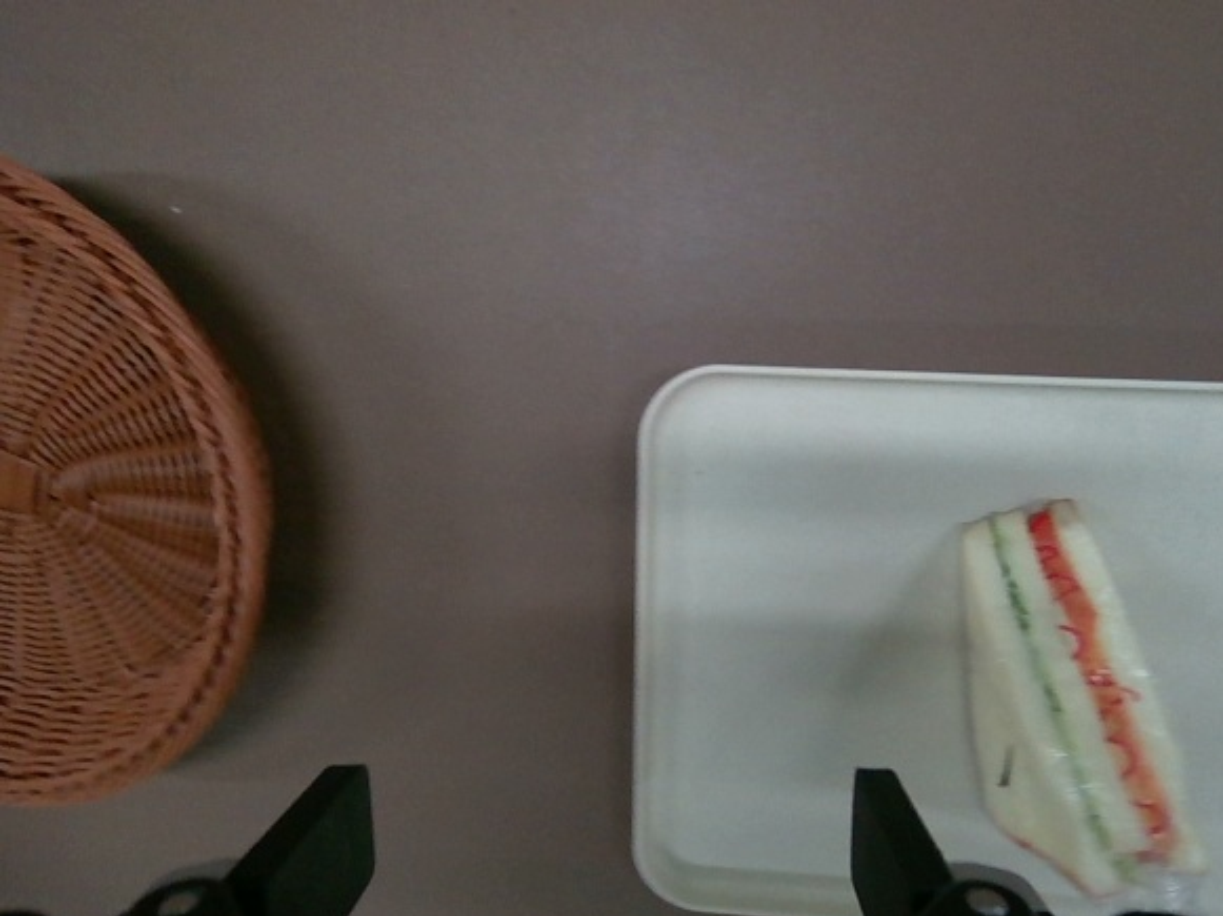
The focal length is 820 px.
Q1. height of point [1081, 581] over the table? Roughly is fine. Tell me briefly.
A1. It's 0.03 metres up.

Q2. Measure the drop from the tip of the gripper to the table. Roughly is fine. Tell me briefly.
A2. The drop is 0.21 metres.

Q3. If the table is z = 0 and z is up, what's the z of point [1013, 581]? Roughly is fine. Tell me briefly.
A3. It's 0.03 metres up.

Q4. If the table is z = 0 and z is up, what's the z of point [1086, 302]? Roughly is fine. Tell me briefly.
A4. Its height is 0.00 metres.

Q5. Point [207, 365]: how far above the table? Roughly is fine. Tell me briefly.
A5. Its height is 0.06 metres.

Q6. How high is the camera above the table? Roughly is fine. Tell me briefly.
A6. It's 0.35 metres up.

